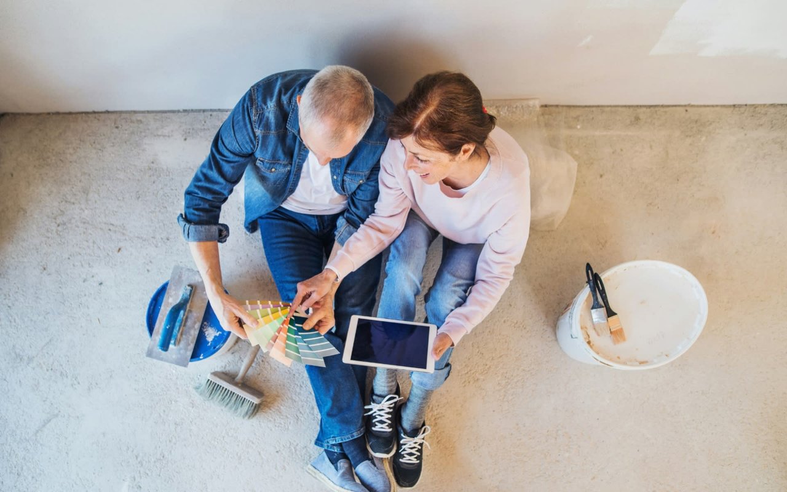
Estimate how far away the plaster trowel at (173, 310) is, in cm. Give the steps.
Edge pixels: (194, 269), (165, 362)
Actual size across the view ~ 28.7 cm
Apparent size = sqrt((194 - 165)**2 + (362 - 269)**2) = 97 px
Focal length ~ 500 px
Distance = focal length * actual size / apparent size = 500 * 28.7 / 97 = 147.9 cm
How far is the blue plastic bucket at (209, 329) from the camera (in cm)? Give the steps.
Edge pixels: (150, 298), (229, 351)
Actual size across the view ~ 28.4 cm
Apparent size = sqrt((229 - 150)**2 + (351 - 298)**2) = 95 px
Distance = focal length * actual size / apparent size = 500 * 28.4 / 95 = 149.5 cm
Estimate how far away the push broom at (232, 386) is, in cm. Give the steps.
Edge pixels: (251, 346), (251, 417)
Actual size across the view ~ 21.3 cm
Apparent size = 417 - 346 = 71 px
Distance = focal length * actual size / apparent size = 500 * 21.3 / 71 = 150.0 cm
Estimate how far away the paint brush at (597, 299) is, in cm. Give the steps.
Edge pixels: (590, 264), (600, 336)
Actual size across the view ~ 19.9 cm
Apparent size = sqrt((600 - 590)**2 + (336 - 264)**2) = 73 px
Distance = focal length * actual size / apparent size = 500 * 19.9 / 73 = 136.3 cm
